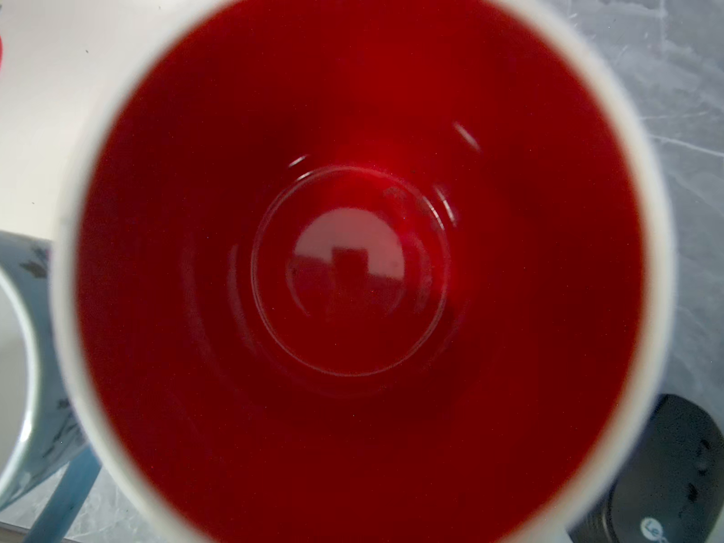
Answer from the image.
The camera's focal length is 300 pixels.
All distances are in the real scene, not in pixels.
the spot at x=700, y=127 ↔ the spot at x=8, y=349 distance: 39.3 cm.
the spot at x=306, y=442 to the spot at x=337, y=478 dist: 1.2 cm.
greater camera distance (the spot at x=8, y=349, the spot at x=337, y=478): The spot at x=8, y=349.
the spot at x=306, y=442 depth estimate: 7.5 cm.
